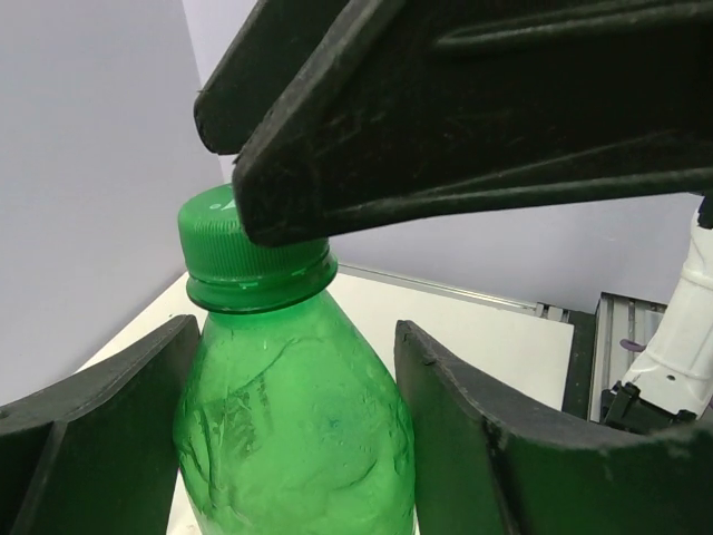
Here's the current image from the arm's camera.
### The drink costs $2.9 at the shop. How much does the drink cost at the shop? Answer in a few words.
$2.9

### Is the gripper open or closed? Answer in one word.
Open

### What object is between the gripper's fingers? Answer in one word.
Bottle

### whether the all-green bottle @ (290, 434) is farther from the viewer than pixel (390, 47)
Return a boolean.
True

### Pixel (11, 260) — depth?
Approx. 24.2 inches.

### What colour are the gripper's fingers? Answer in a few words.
Black

